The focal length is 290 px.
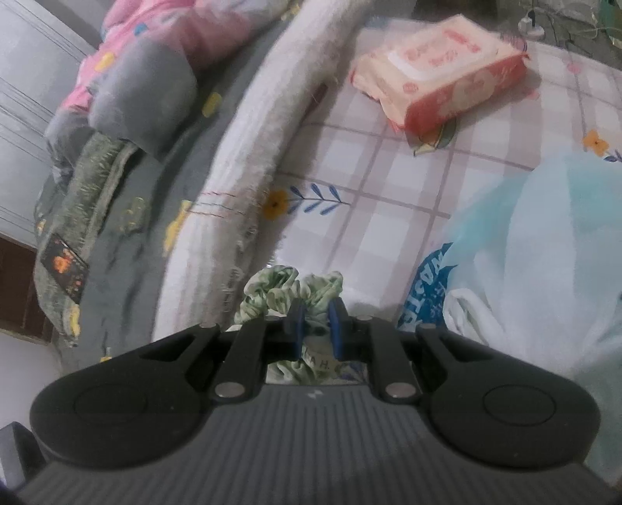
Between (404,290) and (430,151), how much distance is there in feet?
0.464

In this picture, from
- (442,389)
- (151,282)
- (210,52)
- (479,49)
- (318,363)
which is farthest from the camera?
(210,52)

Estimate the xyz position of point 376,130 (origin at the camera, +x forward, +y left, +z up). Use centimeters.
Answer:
(30.2, -6.5, 12.1)

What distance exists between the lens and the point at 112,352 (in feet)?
0.922

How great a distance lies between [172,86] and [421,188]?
0.387 m

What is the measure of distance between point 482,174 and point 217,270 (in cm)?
27.0

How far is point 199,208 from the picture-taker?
283 mm

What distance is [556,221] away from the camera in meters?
0.119

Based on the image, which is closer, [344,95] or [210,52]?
[344,95]

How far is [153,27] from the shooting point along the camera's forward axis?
1.054 feet

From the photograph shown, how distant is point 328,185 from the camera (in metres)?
0.303

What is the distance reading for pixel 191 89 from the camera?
15.79 inches

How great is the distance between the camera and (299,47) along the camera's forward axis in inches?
12.69

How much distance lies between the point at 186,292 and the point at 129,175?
0.362m

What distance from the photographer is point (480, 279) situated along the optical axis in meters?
0.159

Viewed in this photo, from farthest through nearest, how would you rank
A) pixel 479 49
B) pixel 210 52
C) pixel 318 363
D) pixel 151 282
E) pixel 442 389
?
pixel 210 52 → pixel 151 282 → pixel 479 49 → pixel 318 363 → pixel 442 389

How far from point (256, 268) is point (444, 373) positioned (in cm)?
25.7

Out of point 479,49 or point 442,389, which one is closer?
point 442,389

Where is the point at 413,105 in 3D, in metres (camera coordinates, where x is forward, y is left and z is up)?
(0.235, -0.087, 0.123)

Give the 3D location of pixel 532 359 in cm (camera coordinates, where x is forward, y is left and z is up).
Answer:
(10.4, -10.5, -5.9)

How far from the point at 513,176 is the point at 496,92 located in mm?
100

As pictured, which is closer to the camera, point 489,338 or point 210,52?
point 489,338

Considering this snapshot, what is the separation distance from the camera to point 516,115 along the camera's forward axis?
0.774ft
